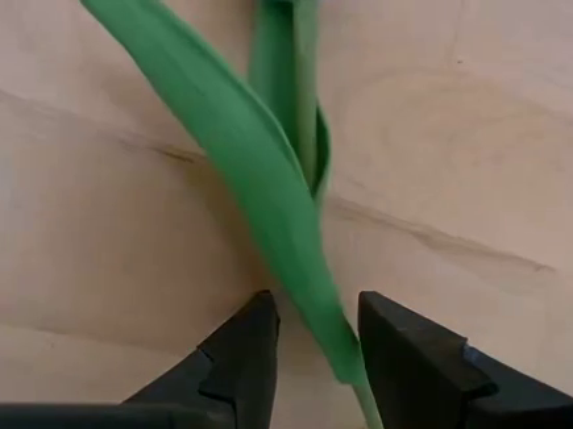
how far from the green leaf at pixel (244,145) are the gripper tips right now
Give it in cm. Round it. 5
